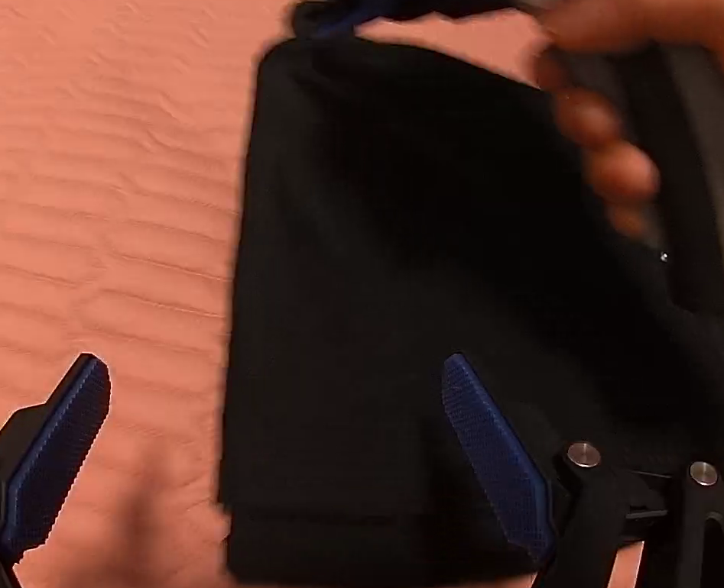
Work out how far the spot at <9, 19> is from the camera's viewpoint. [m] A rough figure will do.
approx. 0.27 metres
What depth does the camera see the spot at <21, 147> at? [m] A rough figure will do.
approx. 0.21 metres
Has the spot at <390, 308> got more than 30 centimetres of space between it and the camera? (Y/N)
N
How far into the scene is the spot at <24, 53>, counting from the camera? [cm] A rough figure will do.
approx. 25 centimetres
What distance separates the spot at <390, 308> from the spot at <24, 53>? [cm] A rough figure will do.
approx. 32 centimetres
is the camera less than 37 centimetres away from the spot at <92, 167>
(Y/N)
Y
